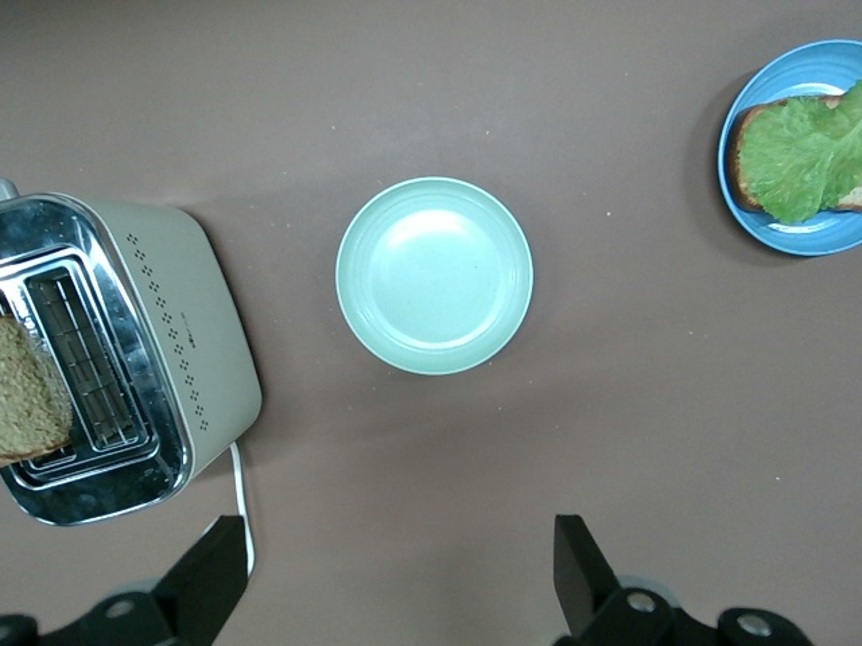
foreground pick, the mint-green plate vs the toaster: toaster
the mint-green plate_width (cm): 20.0
the green lettuce leaf depth from viewpoint (cm): 47.2
